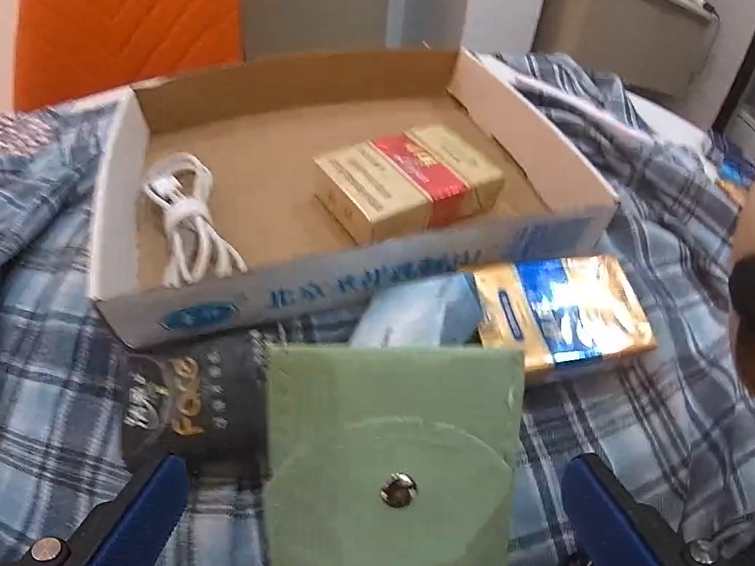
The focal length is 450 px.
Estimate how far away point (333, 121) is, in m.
0.273
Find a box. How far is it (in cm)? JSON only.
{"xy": [532, 161], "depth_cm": 24.5}
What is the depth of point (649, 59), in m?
1.137
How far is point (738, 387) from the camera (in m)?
0.171
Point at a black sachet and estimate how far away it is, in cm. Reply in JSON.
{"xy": [191, 407], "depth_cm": 13.7}
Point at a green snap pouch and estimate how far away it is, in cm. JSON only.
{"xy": [391, 487], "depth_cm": 11.1}
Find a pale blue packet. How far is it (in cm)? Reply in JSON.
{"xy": [416, 313], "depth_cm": 14.9}
